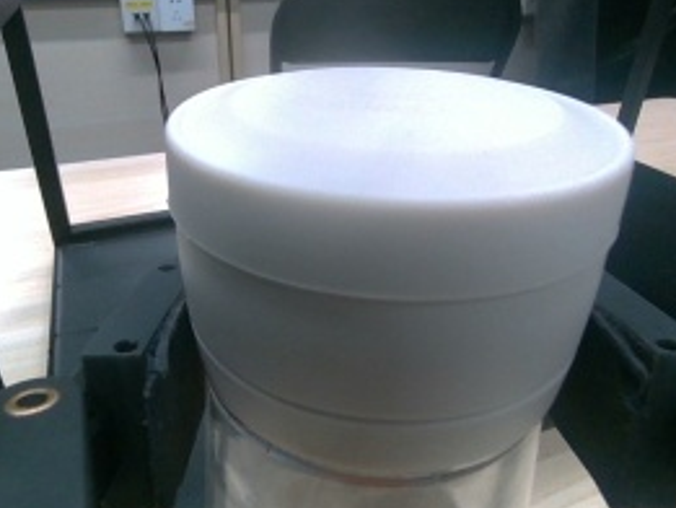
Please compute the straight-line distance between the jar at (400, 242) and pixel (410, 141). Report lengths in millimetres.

19 mm.

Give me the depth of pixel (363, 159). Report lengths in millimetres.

63 mm.

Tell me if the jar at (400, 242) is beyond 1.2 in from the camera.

Yes.

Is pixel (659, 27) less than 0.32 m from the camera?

No.

